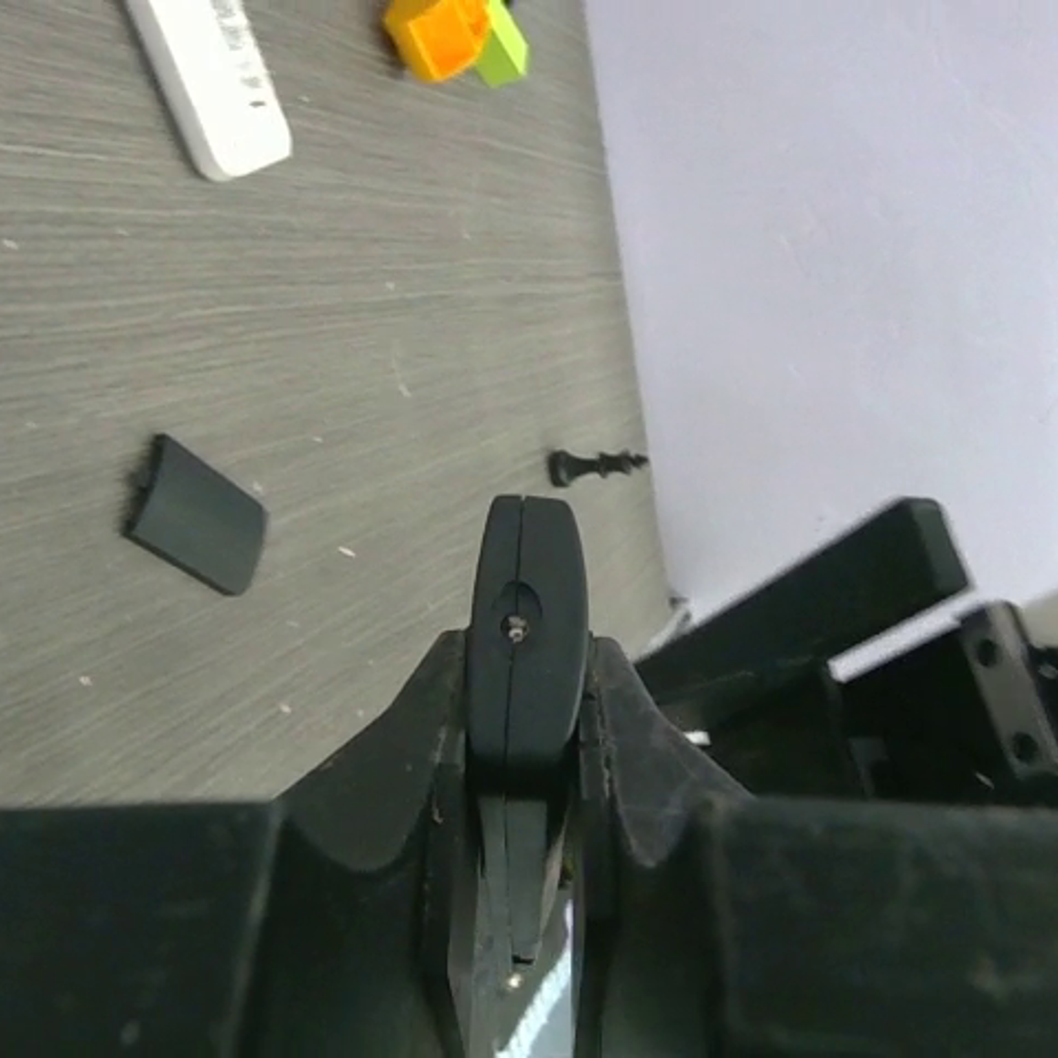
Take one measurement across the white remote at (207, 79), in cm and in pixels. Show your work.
Physical span ~ 3.8 cm
Opposite edges: (164, 96), (261, 59)
Span in pixels = sqrt((261 - 164)**2 + (96 - 59)**2) = 104 px
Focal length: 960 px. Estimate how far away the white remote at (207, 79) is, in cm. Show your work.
Depth = focal length * physical span / span in pixels = 960 * 3.8 / 104 = 35.1 cm
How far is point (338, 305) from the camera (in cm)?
42.5
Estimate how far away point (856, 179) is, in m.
0.733
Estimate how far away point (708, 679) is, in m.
0.209
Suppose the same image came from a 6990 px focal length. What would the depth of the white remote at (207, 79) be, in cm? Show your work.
Depth = focal length * physical span / span in pixels = 6990 * 3.8 / 104 = 255.4 cm
